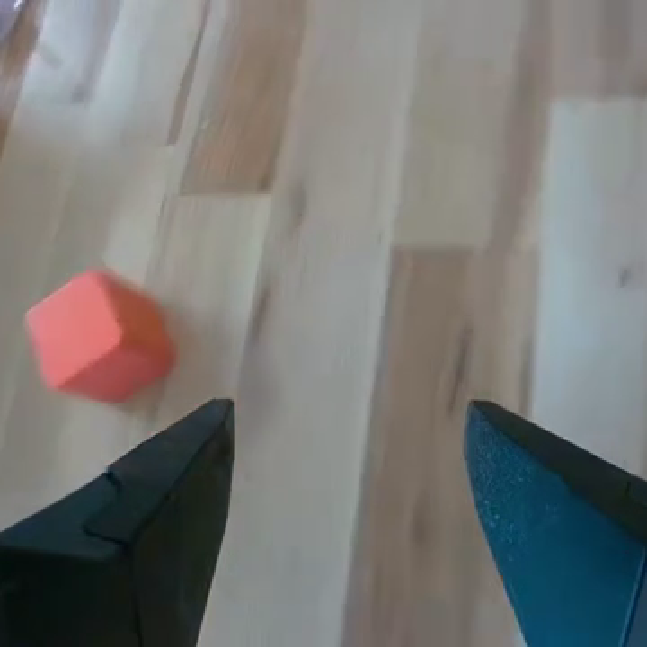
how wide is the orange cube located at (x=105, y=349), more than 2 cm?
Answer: yep
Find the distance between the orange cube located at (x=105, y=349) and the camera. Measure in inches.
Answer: around 6.8 in
